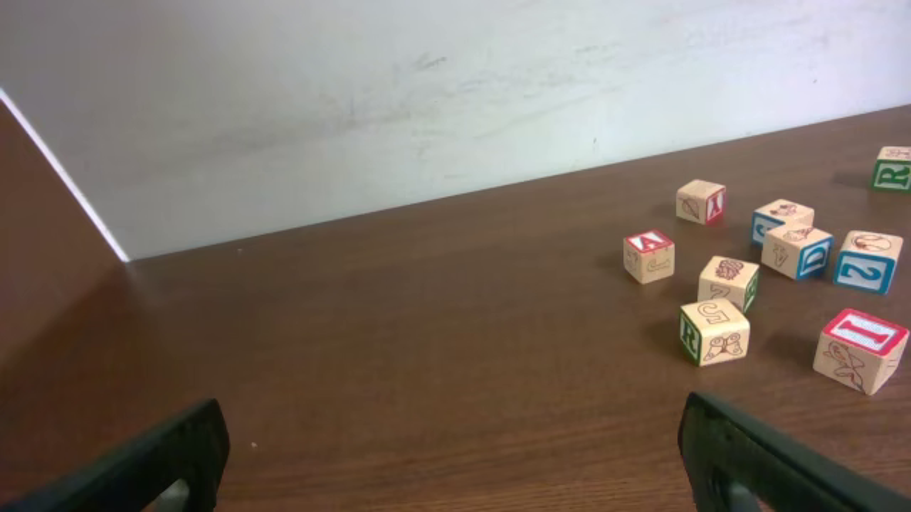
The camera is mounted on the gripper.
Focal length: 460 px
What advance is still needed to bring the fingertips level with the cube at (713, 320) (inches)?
6.9 inches
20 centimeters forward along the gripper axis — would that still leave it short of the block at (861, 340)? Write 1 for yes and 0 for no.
0
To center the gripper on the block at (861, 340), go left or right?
Right
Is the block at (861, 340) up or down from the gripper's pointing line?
Down
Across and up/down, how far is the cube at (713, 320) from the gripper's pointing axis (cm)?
Right: 16.4 centimeters, down: 9.2 centimeters
